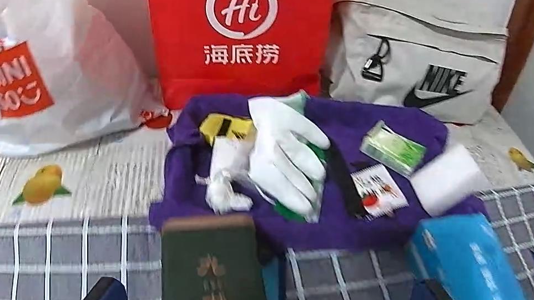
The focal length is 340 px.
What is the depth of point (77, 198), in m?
0.357
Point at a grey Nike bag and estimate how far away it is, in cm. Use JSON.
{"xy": [396, 52], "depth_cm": 43.4}
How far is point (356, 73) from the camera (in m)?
0.453
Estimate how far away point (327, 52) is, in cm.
47.3
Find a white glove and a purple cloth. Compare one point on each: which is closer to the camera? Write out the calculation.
White glove: pixel (285, 167), depth ≈ 33.9 cm
Purple cloth: pixel (343, 122), depth ≈ 46.3 cm
Compare the depths: 33.9 < 46.3
Answer: white glove
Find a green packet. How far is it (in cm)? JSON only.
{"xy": [383, 145], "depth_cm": 41.3}
